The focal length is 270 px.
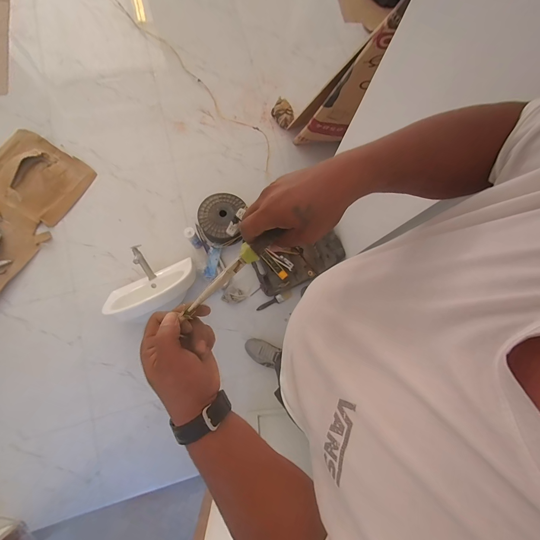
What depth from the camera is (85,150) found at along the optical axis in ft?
5.287

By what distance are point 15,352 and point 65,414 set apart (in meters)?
0.401

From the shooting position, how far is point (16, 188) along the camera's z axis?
1513 millimetres

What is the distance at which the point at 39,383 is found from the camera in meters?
1.306

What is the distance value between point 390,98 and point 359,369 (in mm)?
419

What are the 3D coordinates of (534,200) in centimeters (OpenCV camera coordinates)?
(21.3, -5.6, 21.7)

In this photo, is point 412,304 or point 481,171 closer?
point 412,304

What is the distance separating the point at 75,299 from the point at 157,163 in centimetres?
89.1

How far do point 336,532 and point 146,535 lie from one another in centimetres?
168.7

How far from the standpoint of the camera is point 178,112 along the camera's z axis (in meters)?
1.720

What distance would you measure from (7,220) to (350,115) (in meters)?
1.843

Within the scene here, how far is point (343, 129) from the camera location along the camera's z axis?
1.304 m

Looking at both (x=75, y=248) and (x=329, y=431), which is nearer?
(x=329, y=431)

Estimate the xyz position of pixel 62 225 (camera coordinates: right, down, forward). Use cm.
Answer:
(-114.0, -24.3, 148.0)

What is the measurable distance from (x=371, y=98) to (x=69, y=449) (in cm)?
176.4

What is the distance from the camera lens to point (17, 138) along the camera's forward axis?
5.451 ft

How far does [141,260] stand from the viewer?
130.7cm

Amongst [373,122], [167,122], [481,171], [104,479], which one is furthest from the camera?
[167,122]

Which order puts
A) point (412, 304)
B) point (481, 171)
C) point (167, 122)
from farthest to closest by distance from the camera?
1. point (167, 122)
2. point (481, 171)
3. point (412, 304)

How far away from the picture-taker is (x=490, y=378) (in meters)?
0.166

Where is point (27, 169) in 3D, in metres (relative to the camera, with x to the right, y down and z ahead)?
(-1.396, -0.579, 1.547)

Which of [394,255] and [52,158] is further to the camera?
[52,158]

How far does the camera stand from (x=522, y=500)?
0.130 m
